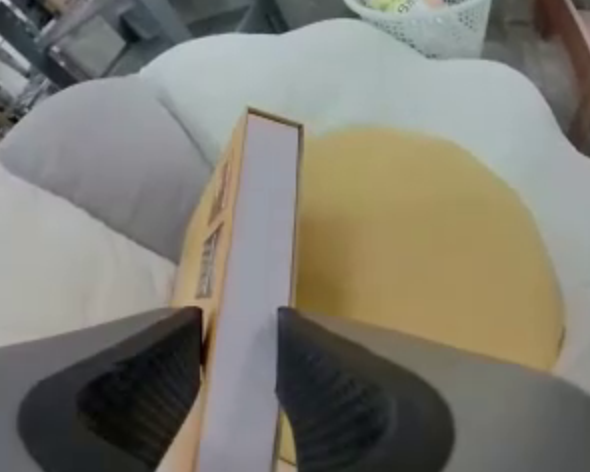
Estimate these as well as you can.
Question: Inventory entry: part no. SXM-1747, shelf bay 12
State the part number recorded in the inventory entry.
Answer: Part no. SXM-1747

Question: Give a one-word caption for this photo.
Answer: Grasping

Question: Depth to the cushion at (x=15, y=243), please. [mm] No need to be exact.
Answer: 234mm

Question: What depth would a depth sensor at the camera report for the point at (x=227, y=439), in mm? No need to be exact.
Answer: 117mm

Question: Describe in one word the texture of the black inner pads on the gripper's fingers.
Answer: Ribbed

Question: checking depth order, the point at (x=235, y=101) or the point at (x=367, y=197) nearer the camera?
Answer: the point at (x=367, y=197)

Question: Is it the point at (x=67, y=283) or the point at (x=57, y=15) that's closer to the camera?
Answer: the point at (x=67, y=283)

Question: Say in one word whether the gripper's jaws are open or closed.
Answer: Open

